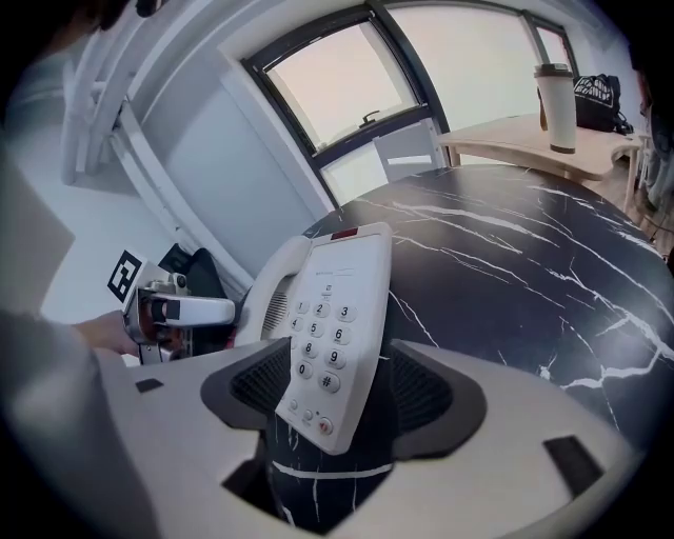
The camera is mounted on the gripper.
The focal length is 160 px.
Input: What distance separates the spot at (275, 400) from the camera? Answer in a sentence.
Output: The distance from the camera to the spot at (275, 400) is 0.068 m.
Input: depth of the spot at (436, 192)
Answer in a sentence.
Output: The spot at (436, 192) lies at roughly 0.291 m from the camera.
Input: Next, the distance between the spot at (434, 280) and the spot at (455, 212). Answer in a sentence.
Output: The actual distance between the spot at (434, 280) and the spot at (455, 212) is close to 0.146 m.
